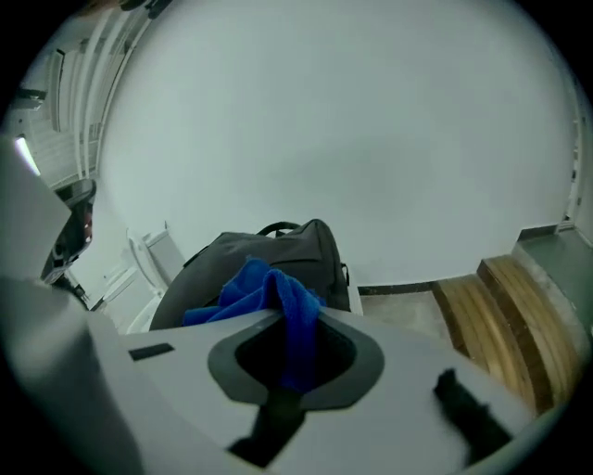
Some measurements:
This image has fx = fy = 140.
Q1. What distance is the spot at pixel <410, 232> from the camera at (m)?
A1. 0.551 metres

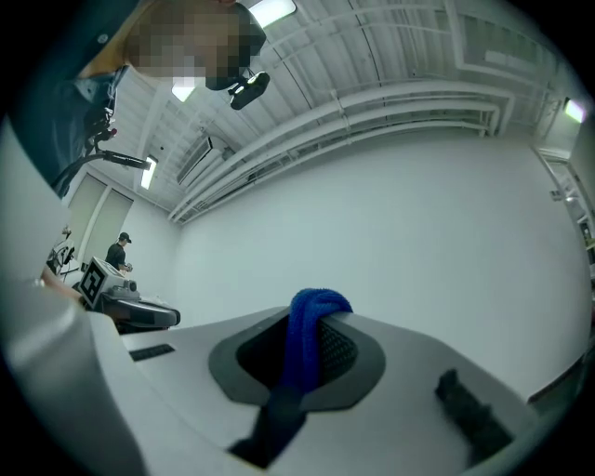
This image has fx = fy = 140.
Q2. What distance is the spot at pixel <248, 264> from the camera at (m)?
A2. 1.323 metres

